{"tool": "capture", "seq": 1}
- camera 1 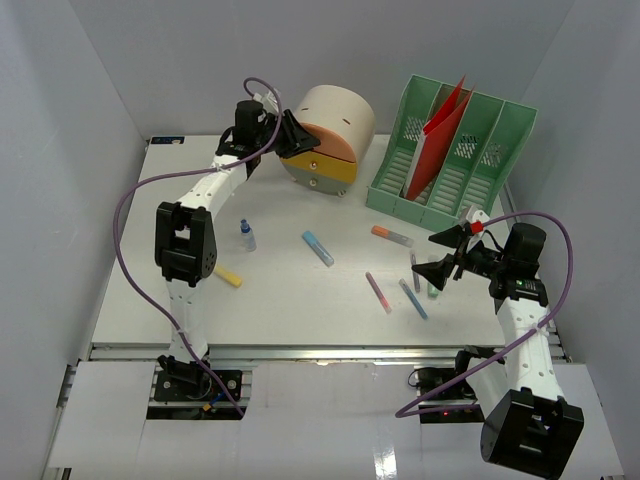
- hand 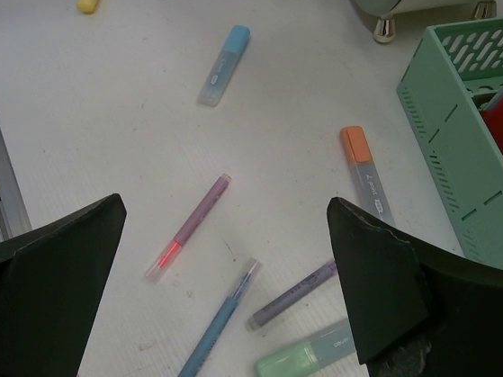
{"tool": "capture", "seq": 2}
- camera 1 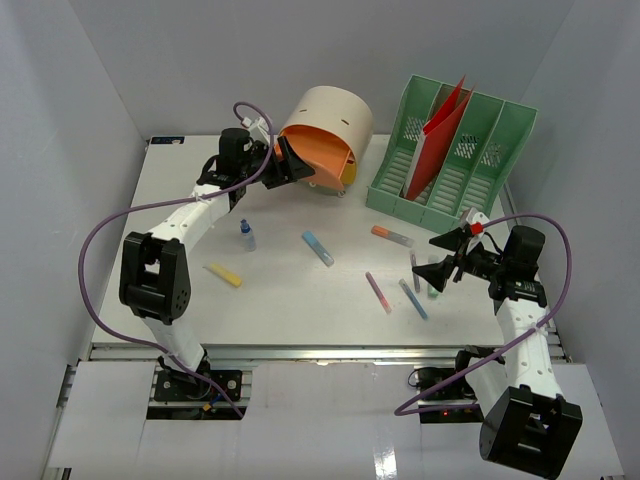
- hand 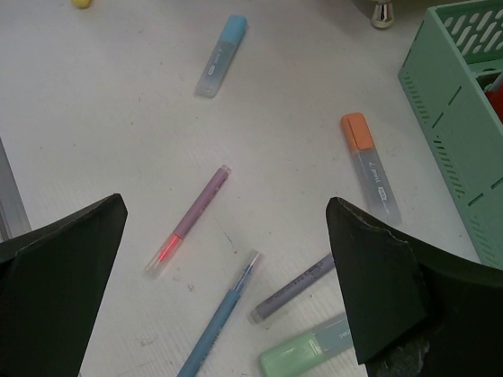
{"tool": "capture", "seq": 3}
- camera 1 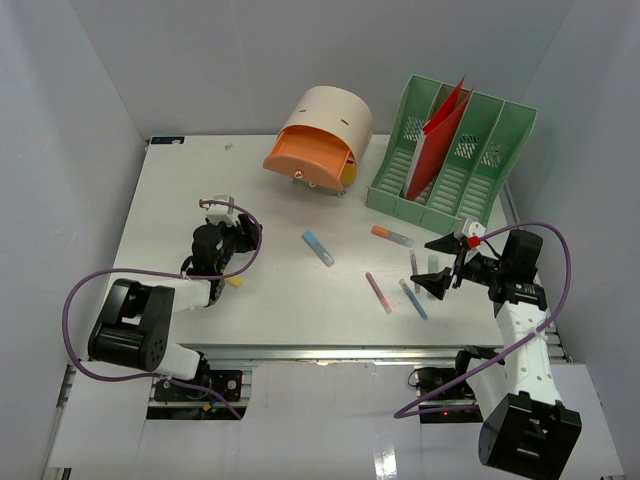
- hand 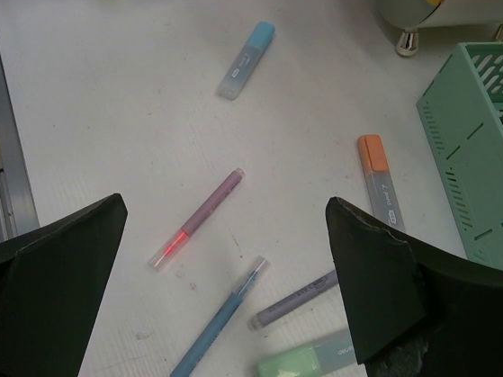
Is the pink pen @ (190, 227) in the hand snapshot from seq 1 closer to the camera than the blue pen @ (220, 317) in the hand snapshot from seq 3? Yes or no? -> No.
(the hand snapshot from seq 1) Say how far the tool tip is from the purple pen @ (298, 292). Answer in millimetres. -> 179
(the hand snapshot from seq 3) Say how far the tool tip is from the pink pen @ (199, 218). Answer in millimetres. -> 176
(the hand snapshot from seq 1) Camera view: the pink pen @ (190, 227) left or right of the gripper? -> left
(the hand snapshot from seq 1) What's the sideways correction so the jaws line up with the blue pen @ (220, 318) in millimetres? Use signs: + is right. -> -10
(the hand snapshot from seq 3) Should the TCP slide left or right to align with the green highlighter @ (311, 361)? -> right
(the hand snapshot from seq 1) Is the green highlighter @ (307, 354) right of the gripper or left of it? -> right
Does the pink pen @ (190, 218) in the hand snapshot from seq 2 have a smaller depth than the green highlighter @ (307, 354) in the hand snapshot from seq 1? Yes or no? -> No.
